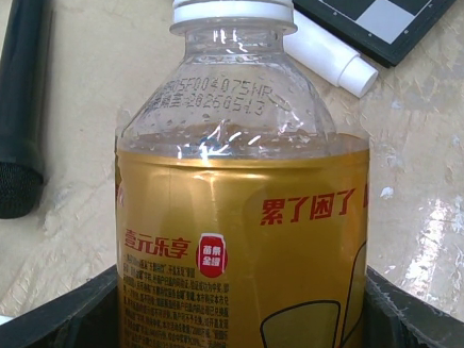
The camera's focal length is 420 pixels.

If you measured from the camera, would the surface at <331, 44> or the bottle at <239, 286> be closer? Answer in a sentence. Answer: The bottle at <239, 286> is nearer the lens.
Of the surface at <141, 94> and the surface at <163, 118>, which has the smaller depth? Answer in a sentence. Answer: It's the surface at <163, 118>.
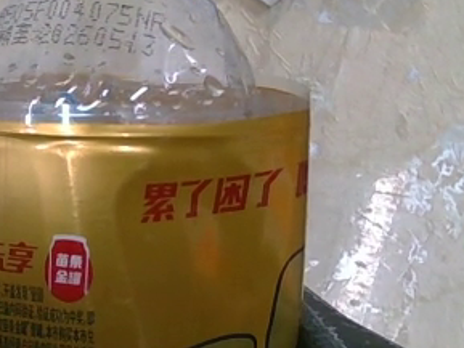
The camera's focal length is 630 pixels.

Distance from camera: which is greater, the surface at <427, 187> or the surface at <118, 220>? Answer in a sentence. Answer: That would be the surface at <427, 187>.
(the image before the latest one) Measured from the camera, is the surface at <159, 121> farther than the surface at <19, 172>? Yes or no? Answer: No
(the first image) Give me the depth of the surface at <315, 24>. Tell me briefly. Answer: 338 millimetres, roughly.
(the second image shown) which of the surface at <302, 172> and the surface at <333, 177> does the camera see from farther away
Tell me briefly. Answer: Looks like the surface at <333, 177>.
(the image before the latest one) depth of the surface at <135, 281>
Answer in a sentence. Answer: The surface at <135, 281> sits about 96 millimetres away.
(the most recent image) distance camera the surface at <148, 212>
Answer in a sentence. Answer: The camera is 84 millimetres from the surface at <148, 212>.
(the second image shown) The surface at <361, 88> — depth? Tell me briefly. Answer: Somewhere near 330 millimetres.
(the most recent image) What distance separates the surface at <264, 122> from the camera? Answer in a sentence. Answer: I'd estimate 91 millimetres.
